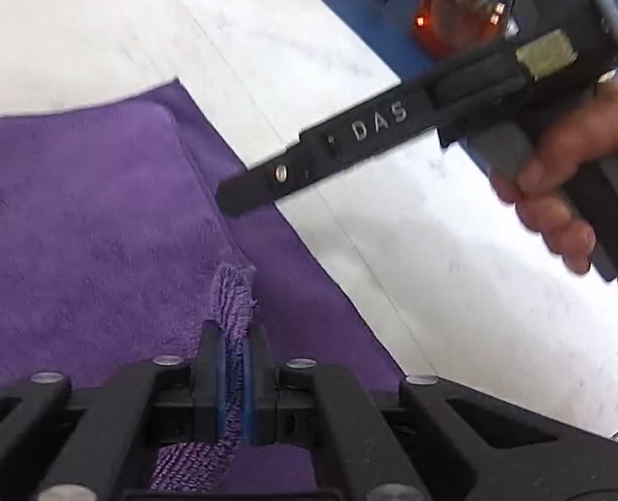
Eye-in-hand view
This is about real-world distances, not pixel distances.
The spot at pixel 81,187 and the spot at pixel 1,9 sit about 21.6 cm from each other.
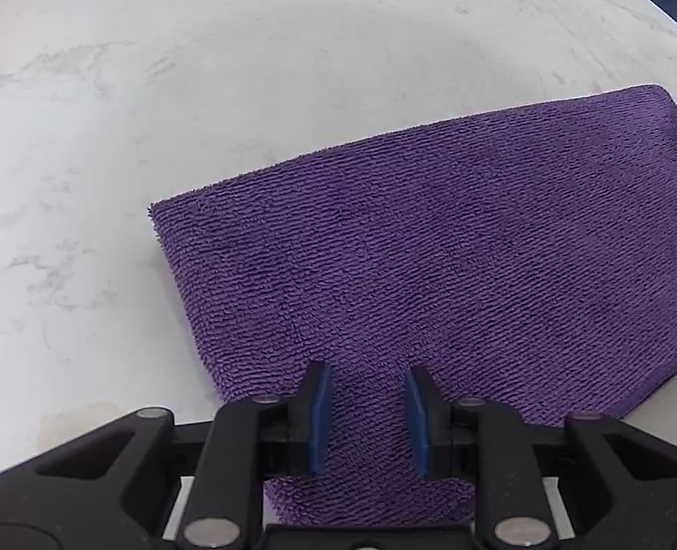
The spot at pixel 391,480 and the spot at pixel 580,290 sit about 10.9 cm from each other.
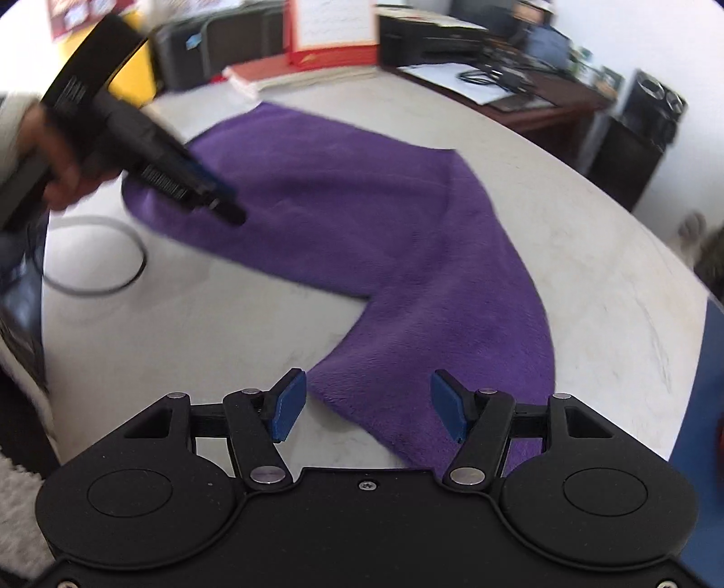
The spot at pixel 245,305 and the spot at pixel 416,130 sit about 35.3 cm from each other.
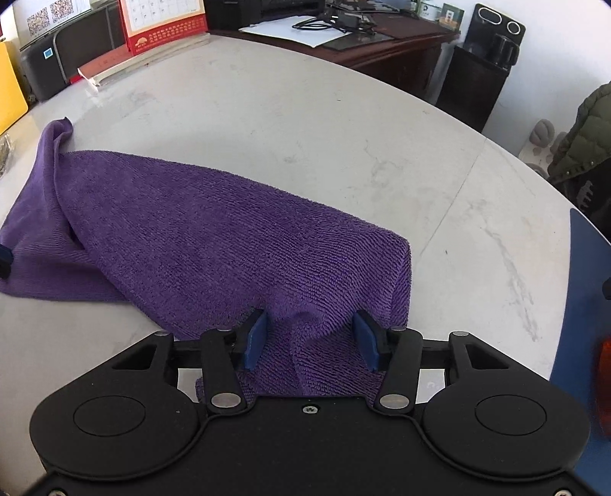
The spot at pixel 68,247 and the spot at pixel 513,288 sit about 36.4 cm from each other.
